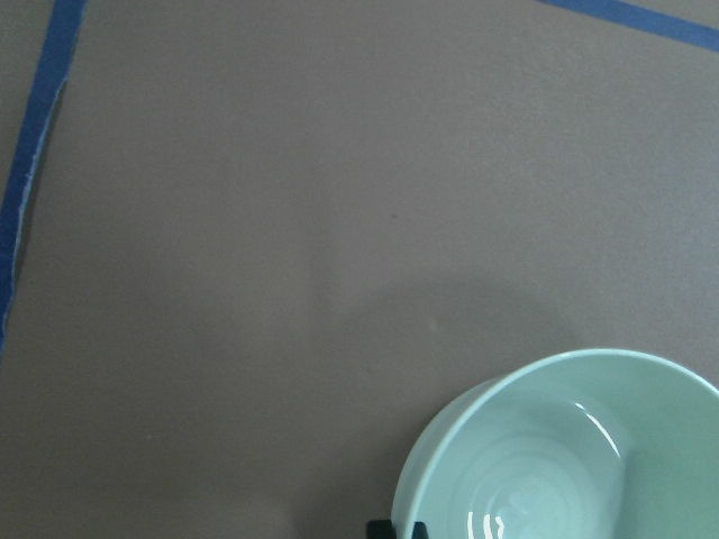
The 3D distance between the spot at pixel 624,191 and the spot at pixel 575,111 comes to 37 millimetres.
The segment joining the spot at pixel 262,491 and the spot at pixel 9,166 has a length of 139 millimetres.
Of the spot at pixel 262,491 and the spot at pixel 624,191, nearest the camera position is the spot at pixel 262,491.
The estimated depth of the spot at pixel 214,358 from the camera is 179 millimetres.
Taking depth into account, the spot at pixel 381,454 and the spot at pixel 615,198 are 136 millimetres apart.
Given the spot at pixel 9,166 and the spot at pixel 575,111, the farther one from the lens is the spot at pixel 575,111.
